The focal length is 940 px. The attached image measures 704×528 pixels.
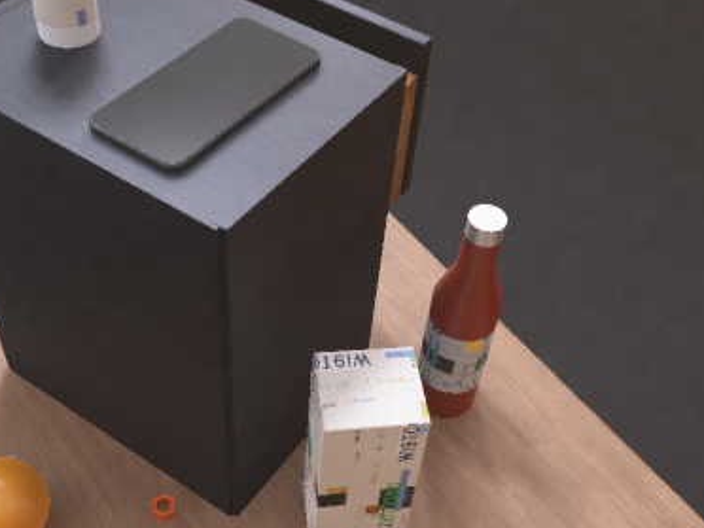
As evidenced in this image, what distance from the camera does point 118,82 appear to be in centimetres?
63.5

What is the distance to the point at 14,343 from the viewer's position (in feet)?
2.73

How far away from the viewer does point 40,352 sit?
811 mm

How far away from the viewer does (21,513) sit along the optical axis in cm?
71.6

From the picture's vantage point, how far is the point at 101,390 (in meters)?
0.78

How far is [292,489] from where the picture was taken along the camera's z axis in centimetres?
81.3

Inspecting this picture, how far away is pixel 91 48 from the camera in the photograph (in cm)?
65.9

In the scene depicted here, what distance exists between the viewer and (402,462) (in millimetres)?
669

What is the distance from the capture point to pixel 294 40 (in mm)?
669

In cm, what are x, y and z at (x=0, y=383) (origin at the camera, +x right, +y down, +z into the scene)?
(-32.9, 11.2, 86.8)
